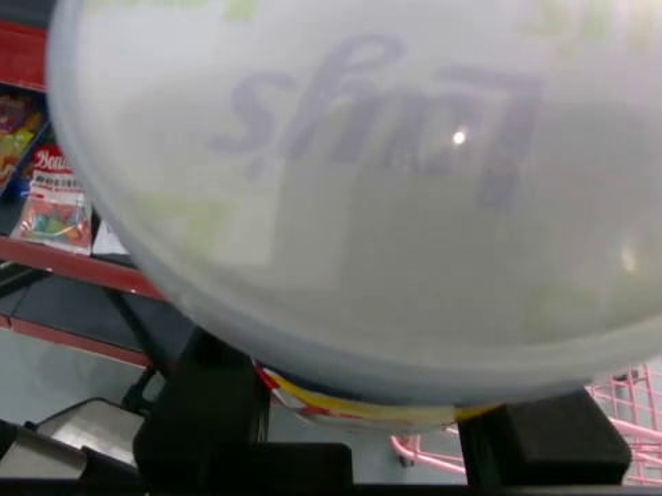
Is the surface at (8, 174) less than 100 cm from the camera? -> yes
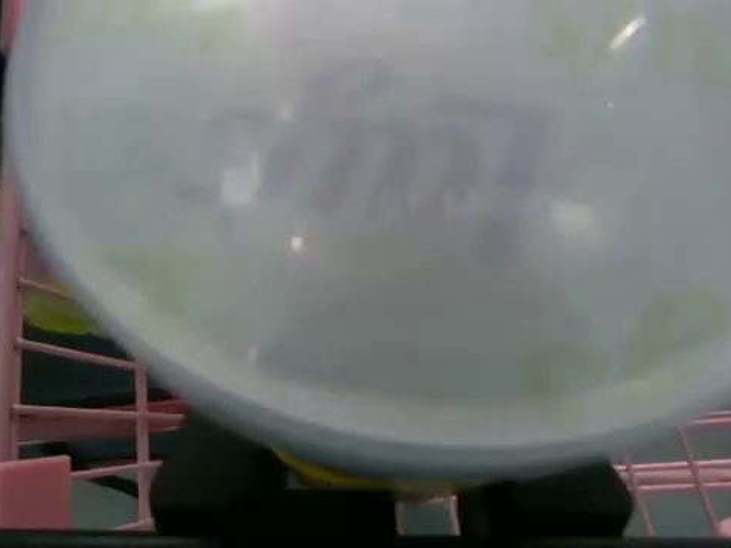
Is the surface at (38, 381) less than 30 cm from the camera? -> no
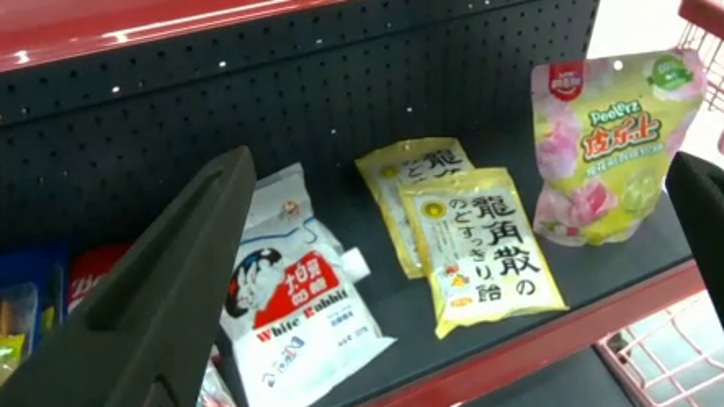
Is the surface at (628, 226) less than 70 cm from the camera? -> yes
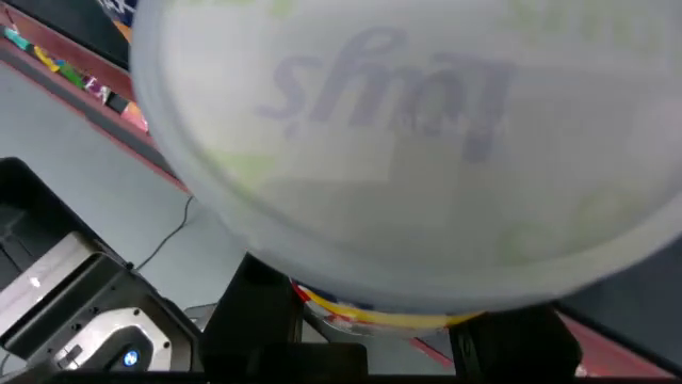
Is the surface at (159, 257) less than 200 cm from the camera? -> yes
